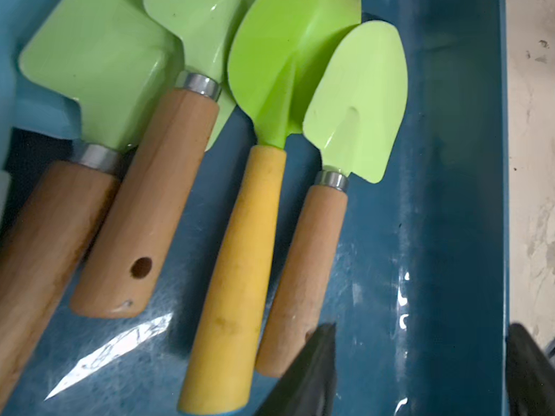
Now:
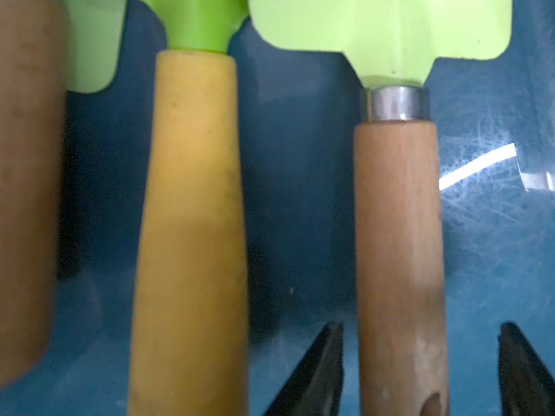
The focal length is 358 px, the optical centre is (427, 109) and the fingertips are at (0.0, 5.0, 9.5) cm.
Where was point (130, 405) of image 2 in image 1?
[215, 326]
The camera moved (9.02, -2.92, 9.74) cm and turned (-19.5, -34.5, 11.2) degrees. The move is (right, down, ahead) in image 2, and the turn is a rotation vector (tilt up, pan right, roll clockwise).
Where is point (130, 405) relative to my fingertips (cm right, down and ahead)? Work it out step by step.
Match in image 1: (215, 326)
Lens distortion: small
With the camera's turn undone = (215, 326) rotated by (19.5, 34.5, -11.2) degrees = (486, 177)
Parallax in x = 486 - 130 = 356 px
Pixels from centre = 486 - 427 = 59 px
Depth = (focal length * move right - pixels from centre * move ahead) / parallax = (358 * 9.02 - 59 * 9.74) / 356 = (3229.16 - 574.66) / 356 = 2654.5 / 356 = 7.5 cm
Right of the camera ≈ -6.2 cm
Down from the camera ≈ 5.8 cm
From the fingertips = (right, down, depth) - fingertips = (-6.2, 5.8, 7.5) - (0.0, 5.0, 9.5) = (-6.2, 0.8, -2.0) cm
Would the fingertips close on that exact spot? no
